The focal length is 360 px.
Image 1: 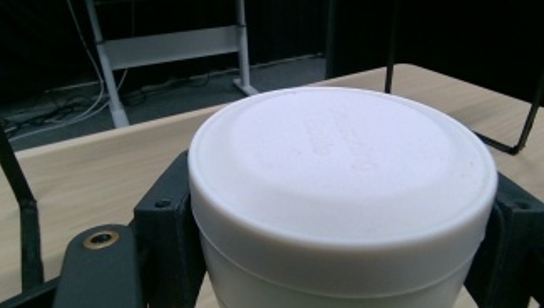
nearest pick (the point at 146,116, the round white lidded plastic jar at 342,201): round white lidded plastic jar at 342,201
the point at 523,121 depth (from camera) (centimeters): 43.7
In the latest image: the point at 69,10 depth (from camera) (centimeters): 177.7
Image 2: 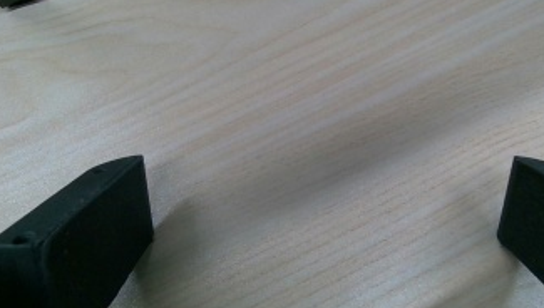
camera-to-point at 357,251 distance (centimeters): 13.0
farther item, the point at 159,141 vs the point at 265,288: point at 159,141
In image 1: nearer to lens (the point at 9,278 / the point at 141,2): point at 9,278
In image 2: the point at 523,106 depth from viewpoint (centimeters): 15.1
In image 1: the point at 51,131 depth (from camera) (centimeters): 172.4
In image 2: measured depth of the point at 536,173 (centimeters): 8.1
